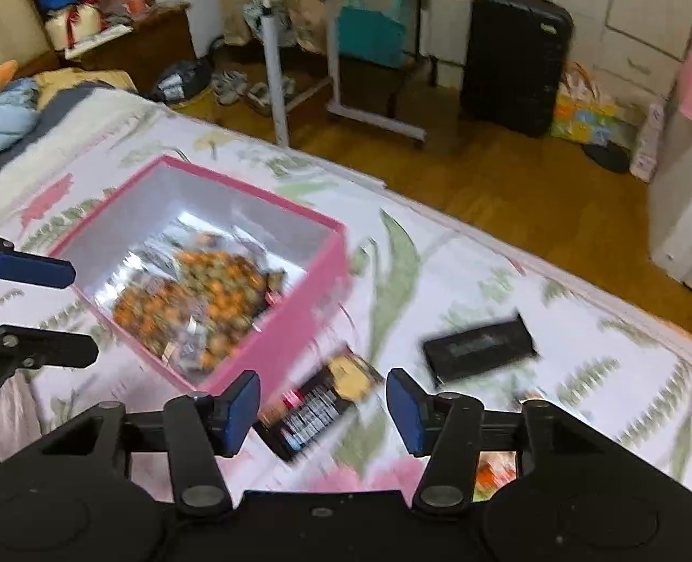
Tell me the distance from the viewpoint to point (87, 225).
[A] 63.4 centimetres
[B] 41.4 centimetres
Answer: [B] 41.4 centimetres
Tell me the distance from the viewpoint to point (465, 253).
[A] 29.9 centimetres
[B] 80.4 centimetres
[C] 49.1 centimetres
Answer: [C] 49.1 centimetres
Tell me the distance from the viewpoint to point (504, 135).
[A] 200.5 centimetres
[B] 140.4 centimetres
[C] 68.8 centimetres
[D] 98.3 centimetres
Answer: [B] 140.4 centimetres
Tell me the distance from the viewpoint to point (400, 324).
[A] 28.5 centimetres
[B] 12.6 centimetres
[C] 18.9 centimetres
[D] 43.0 centimetres
Answer: [D] 43.0 centimetres
Tell me the distance from the viewpoint to point (484, 337).
[A] 22.8 centimetres
[B] 71.4 centimetres
[C] 40.4 centimetres
[D] 126.4 centimetres
Answer: [C] 40.4 centimetres
